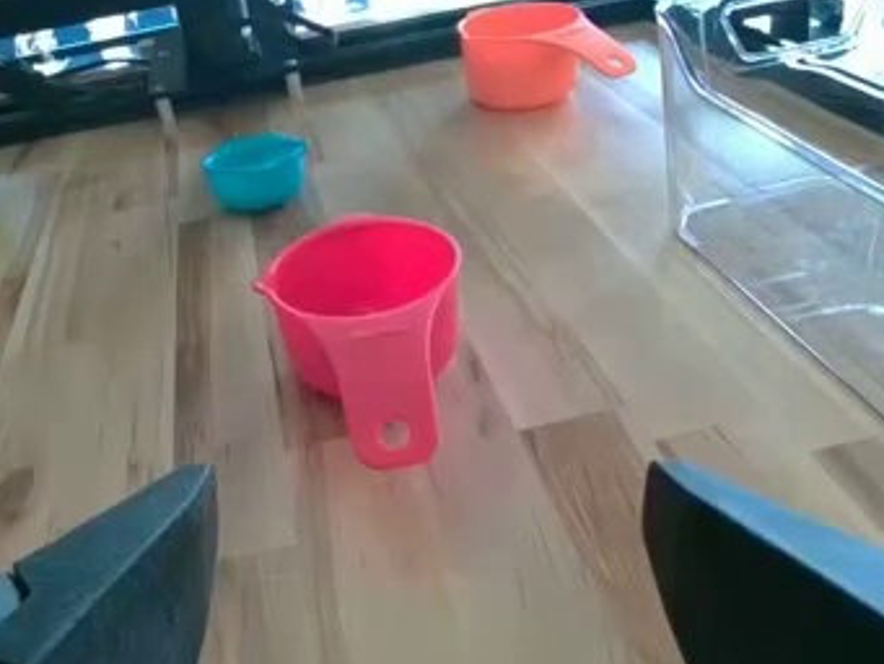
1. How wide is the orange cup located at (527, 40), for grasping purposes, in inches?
It's about 4.0 in across.
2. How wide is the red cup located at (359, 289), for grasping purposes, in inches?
It's about 2.9 in across.
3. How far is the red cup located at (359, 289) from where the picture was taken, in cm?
That's 37.8 cm.
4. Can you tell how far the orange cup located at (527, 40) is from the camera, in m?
0.565 m or so.
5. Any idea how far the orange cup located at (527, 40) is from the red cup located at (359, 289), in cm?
About 28.5 cm apart.
